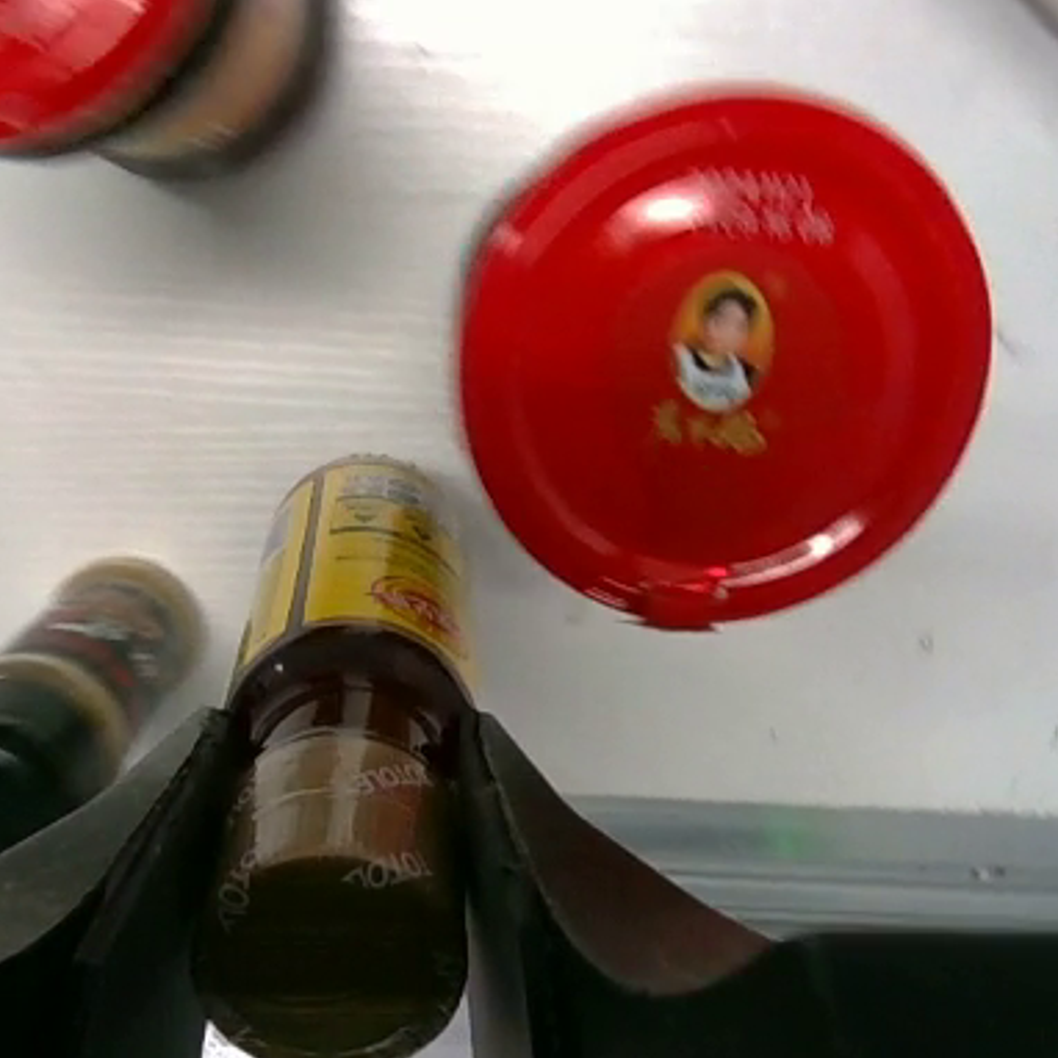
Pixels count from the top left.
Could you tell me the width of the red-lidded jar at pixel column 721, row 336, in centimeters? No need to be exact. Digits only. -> 6
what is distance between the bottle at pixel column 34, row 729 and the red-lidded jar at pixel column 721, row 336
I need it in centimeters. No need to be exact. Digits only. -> 14
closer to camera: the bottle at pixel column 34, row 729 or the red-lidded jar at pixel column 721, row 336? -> red-lidded jar
